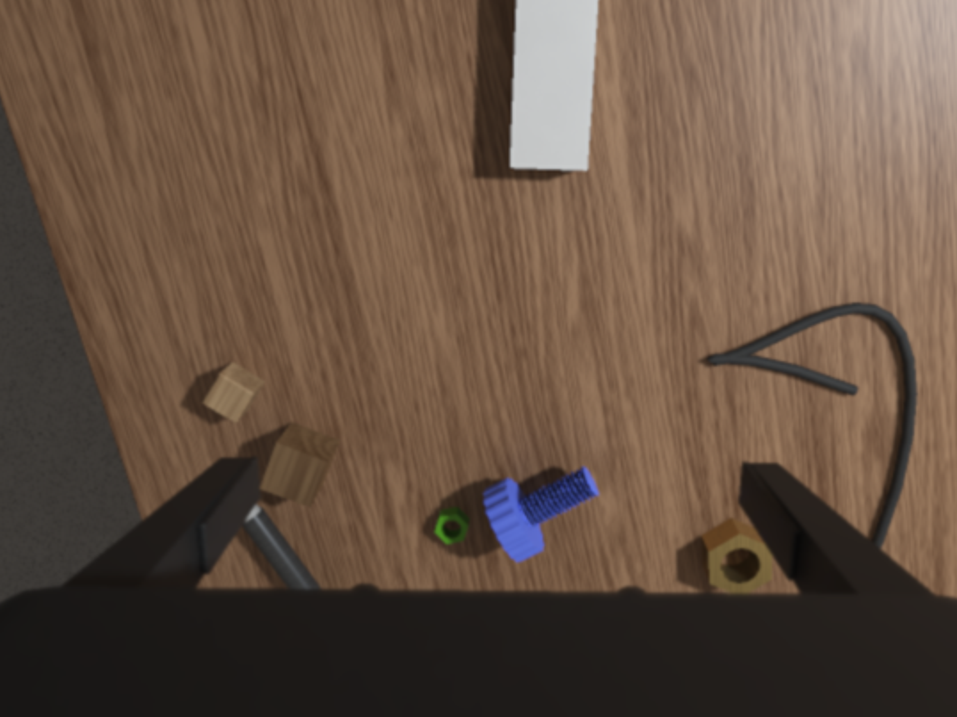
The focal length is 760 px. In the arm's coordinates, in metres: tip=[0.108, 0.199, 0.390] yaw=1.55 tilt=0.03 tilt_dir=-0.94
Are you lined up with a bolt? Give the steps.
Bolt: at (527, 513)
Going straight down, the gripper lands at: (512, 249)
Error right in the image ~ 0.012 m
Error up in the image ~ -0.153 m
Image right, in the arm's axes = (cos(yaw), sin(yaw)) = (cos(1.55), sin(1.55)) = (0.021, 1.000)
Image up, in the arm's axes = (-sin(yaw), cos(yaw)) = (-1.000, 0.021)
Move = error right * image right + error up * image up = 0.012 * (0.021, 1.000) + (-0.153) * (-1.000, 0.021) = (0.153, 0.009) m
New position = tip + move = (0.108, 0.199) + (0.153, 0.009) = (0.261, 0.208) m
Length of the move = sqrt(0.153**2 + 0.009**2) = 0.153 m
Lined up (within 0.02 m)? 0.153 >= 0.02, so no
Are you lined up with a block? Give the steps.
Block: at (554, 70)
Going straight down, the gripper lands at: (512, 249)
Error right in the image ~ 0.021 m
Error up in the image ~ 0.099 m
Image right, in the arm's axes = (cos(yaw), sin(yaw)) = (cos(1.55), sin(1.55)) = (0.021, 1.000)
Image up, in the arm's axes = (-sin(yaw), cos(yaw)) = (-1.000, 0.021)
Move = error right * image right + error up * image up = 0.021 * (0.021, 1.000) + 0.099 * (-1.000, 0.021) = (-0.099, 0.023) m
New position = tip + move = (0.108, 0.199) + (-0.099, 0.023) = (0.009, 0.222) m
Length of the move = sqrt((-0.099)**2 + 0.023**2) = 0.102 m
Lined up (within 0.02 m)? 0.102 >= 0.02, so no
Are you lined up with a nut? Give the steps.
Nut: at (454, 516)
Going straight down, the gripper lands at: (512, 249)
Error right in the image ~ -0.033 m
Error up in the image ~ -0.169 m
Image right, in the arm's axes = (cos(yaw), sin(yaw)) = (cos(1.55), sin(1.55)) = (0.021, 1.000)
Image up, in the arm's axes = (-sin(yaw), cos(yaw)) = (-1.000, 0.021)
Move = error right * image right + error up * image up = -0.033 * (0.021, 1.000) + (-0.169) * (-1.000, 0.021) = (0.168, -0.037) m
New position = tip + move = (0.108, 0.199) + (0.168, -0.037) = (0.276, 0.162) m
Length of the move = sqrt(0.168**2 + (-0.037)**2) = 0.172 m
Lined up (within 0.02 m)? 0.172 >= 0.02, so no
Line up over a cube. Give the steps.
Cube: at (299, 465)
Going straight down, the gripper lands at: (512, 249)
Error right in the image ~ -0.123 m
Error up in the image ~ -0.125 m
Image right, in the arm's axes = (cos(yaw), sin(yaw)) = (cos(1.55), sin(1.55)) = (0.021, 1.000)
Image up, in the arm's axes = (-sin(yaw), cos(yaw)) = (-1.000, 0.021)
Move = error right * image right + error up * image up = -0.123 * (0.021, 1.000) + (-0.125) * (-1.000, 0.021) = (0.122, -0.126) m
New position = tip + move = (0.108, 0.199) + (0.122, -0.126) = (0.230, 0.073) m
Length of the move = sqrt(0.122**2 + (-0.126)**2) = 0.175 m
Already lined up (within 0.02 m)? 0.175 >= 0.02, so no
